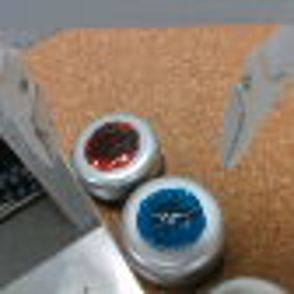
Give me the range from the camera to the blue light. The blue light sits about 22.4 cm away.
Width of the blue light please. Something like 4.1 cm.
